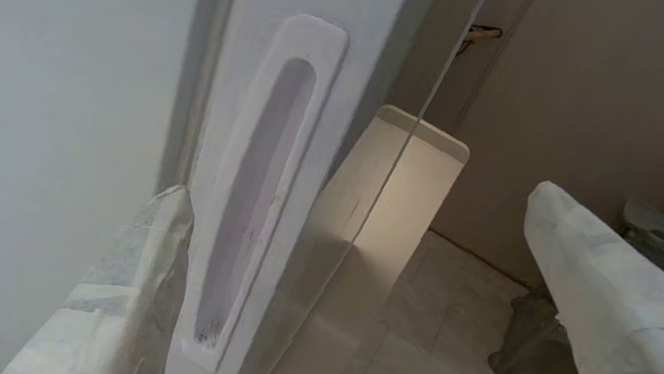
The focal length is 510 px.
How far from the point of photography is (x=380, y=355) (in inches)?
66.85

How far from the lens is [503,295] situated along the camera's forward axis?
2.320 m

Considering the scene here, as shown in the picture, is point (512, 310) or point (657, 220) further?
point (512, 310)

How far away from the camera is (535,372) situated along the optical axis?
6.622 feet

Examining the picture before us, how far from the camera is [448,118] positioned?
86.05 inches

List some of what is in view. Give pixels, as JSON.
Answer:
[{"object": "recessed handle", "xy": [256, 190]}]

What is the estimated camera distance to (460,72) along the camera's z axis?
2099 mm

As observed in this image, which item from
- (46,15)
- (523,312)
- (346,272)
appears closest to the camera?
(46,15)

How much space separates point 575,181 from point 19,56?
2.203 meters

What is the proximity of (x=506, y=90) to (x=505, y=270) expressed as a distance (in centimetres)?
83.2

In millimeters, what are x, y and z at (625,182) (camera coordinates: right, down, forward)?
(1146, -16, 2012)

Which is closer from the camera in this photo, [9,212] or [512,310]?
[9,212]

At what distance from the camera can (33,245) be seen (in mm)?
199

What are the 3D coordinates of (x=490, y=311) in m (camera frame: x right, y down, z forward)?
(0.685, 0.542, 2.184)

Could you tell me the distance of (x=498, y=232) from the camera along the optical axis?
229.8cm

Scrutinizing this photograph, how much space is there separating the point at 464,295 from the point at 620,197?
72.5cm

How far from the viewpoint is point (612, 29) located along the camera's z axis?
72.68 inches

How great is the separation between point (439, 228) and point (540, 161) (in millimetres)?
536
